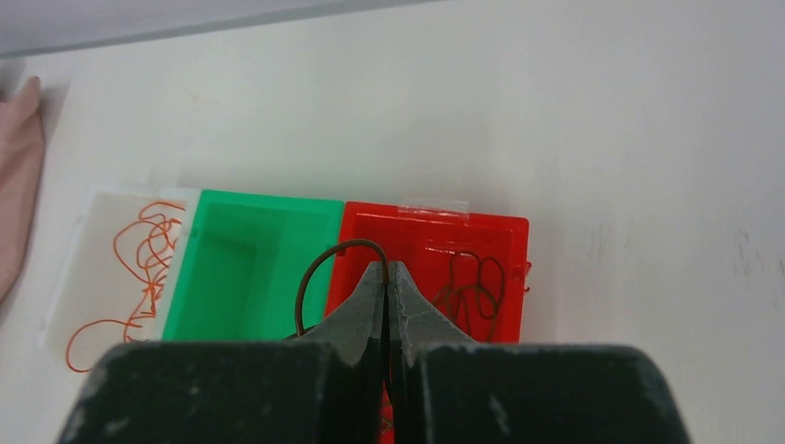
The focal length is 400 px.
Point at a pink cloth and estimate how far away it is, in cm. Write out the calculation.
Location: (20, 117)
Endpoints: (22, 88), (22, 267)
Apparent span = 267 - 88 = 179 px
Physical span: about 21.1 cm
Depth = focal length * physical span / apparent span = 400 * 21.1 / 179 = 47.2 cm
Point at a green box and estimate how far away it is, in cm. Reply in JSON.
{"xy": [260, 236], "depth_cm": 35.7}
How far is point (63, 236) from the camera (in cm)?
44.1
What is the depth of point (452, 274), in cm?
31.3
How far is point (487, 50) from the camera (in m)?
0.362
